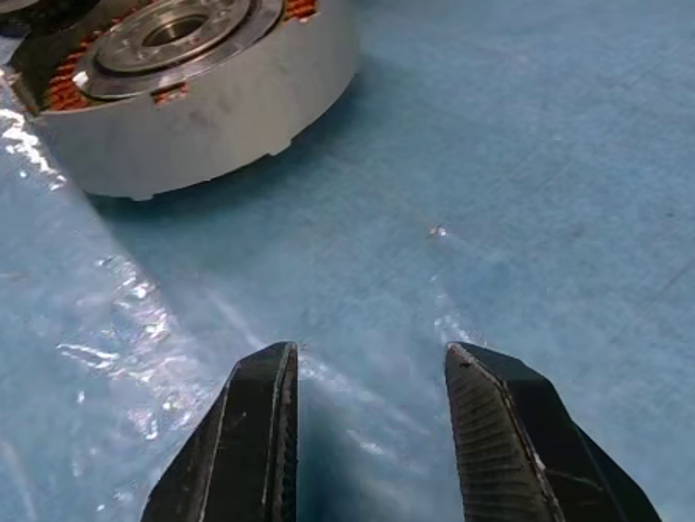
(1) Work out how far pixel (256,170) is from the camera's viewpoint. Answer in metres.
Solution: ~0.163 metres.
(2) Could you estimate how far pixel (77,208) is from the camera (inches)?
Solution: ~6.8 inches.
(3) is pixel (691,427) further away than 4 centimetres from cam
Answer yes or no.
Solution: Yes.
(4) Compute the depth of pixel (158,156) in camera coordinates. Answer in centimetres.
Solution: ~14.2 centimetres.
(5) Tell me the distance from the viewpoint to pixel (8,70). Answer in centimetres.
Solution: ~16.6 centimetres.
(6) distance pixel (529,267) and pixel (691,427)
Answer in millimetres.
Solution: ~40 millimetres.
